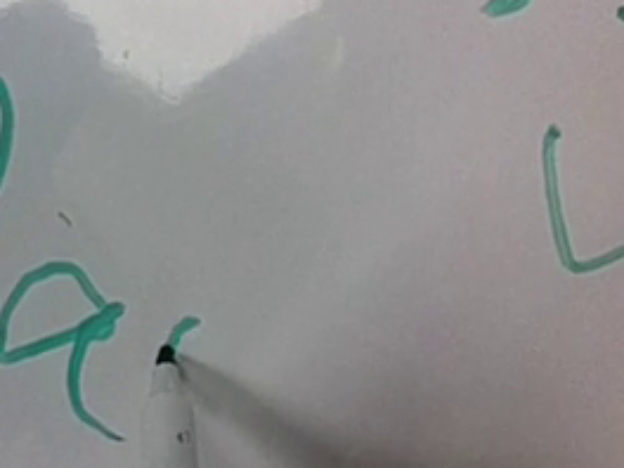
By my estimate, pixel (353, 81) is 0.118 m from the camera.
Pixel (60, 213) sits 0.127 m from the camera.
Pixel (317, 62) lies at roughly 0.118 m from the camera.
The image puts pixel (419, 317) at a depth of 0.124 m.
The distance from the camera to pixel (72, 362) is 0.133 m.
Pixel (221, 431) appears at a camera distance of 0.132 m.
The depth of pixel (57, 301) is 0.131 m.
